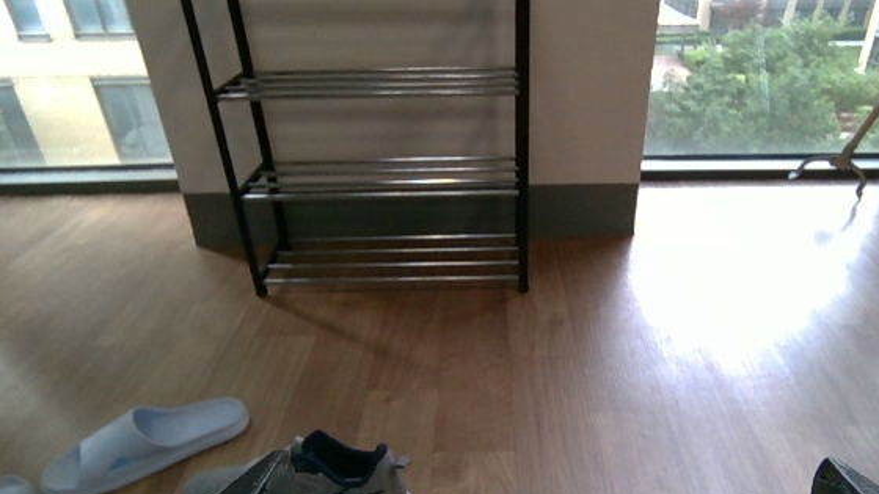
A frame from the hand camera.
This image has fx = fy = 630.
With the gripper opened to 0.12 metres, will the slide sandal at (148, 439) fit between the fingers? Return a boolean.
True

